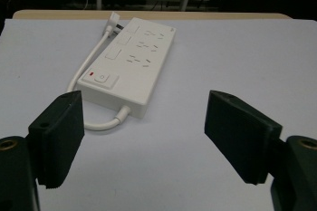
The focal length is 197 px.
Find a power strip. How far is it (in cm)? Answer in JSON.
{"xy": [130, 71], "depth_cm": 25.5}
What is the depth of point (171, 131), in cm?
22.5
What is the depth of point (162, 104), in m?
0.25
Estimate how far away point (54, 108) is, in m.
0.09
